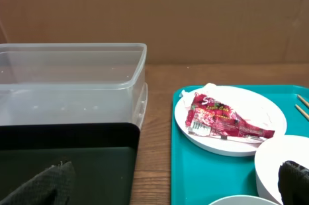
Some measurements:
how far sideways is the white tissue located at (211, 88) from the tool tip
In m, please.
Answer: 0.068 m to the right
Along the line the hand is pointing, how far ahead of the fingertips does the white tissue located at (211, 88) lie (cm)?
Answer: 32.3 cm
